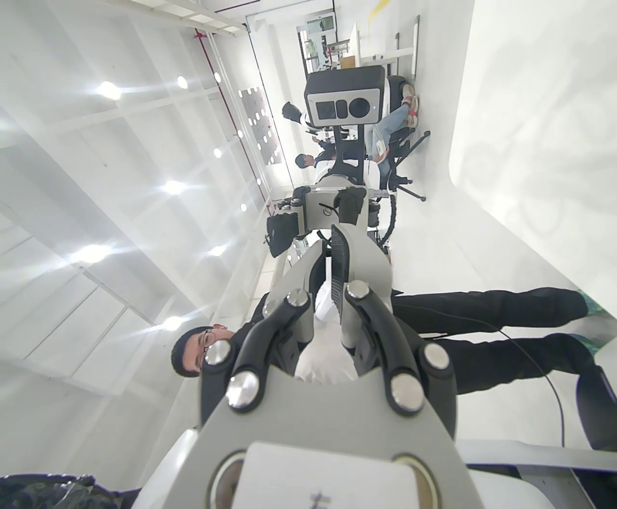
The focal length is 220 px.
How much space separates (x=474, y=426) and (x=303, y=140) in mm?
6183

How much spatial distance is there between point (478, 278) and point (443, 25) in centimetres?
193.0

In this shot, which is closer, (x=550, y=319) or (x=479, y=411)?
(x=550, y=319)

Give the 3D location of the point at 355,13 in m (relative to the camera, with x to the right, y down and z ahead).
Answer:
(0.541, -4.360, 4.172)

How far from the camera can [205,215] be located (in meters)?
4.197

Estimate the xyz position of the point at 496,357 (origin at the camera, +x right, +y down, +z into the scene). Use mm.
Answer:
(607, 429, 771)

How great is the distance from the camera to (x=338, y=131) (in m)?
0.222

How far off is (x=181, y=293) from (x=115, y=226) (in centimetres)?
134.4

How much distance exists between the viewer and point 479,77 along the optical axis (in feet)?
1.103

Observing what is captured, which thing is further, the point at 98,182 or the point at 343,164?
the point at 98,182

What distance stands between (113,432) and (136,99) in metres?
4.602

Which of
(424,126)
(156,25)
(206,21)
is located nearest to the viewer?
(424,126)

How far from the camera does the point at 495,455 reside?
0.347 metres

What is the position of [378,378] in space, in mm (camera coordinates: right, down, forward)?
(14, 40, 60)

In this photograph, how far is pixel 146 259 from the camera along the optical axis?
3169 millimetres

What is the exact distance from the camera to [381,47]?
3272 mm

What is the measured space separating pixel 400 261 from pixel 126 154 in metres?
4.479

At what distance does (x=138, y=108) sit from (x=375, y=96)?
15.327ft

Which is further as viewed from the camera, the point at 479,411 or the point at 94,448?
the point at 94,448

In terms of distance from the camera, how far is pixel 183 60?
13.932 ft

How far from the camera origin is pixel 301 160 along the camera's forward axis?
2.961 m

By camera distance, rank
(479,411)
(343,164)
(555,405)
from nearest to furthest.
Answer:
1. (343,164)
2. (555,405)
3. (479,411)

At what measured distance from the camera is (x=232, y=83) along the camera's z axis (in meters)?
5.486
